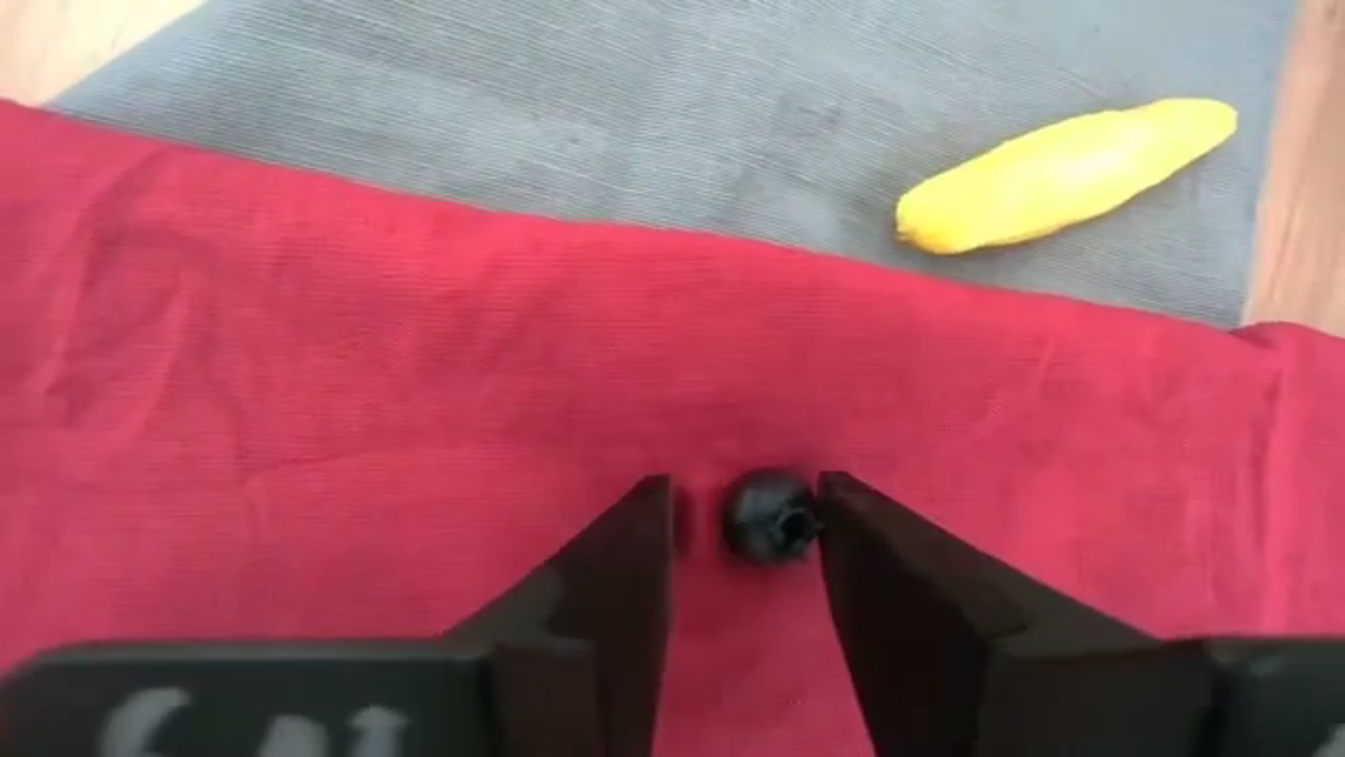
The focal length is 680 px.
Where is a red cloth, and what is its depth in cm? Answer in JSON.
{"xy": [318, 400], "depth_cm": 9.5}
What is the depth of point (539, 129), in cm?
10.7
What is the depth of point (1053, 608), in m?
0.062
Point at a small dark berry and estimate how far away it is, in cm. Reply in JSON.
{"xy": [772, 518], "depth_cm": 10.1}
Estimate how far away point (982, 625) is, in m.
0.060
